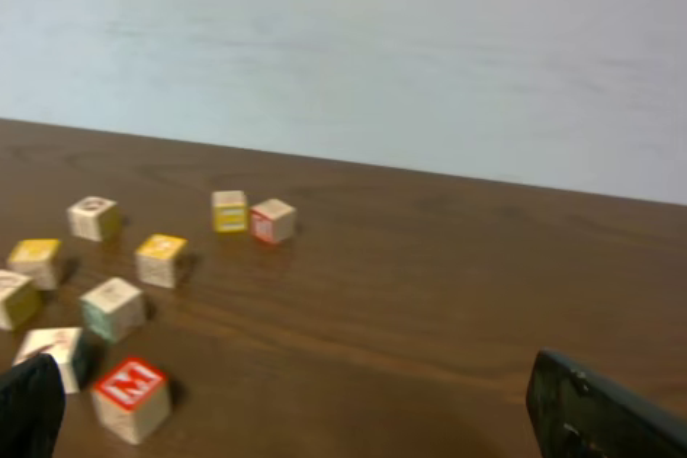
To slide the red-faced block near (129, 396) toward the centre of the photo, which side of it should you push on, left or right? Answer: Left
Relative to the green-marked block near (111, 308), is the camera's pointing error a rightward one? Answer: Yes
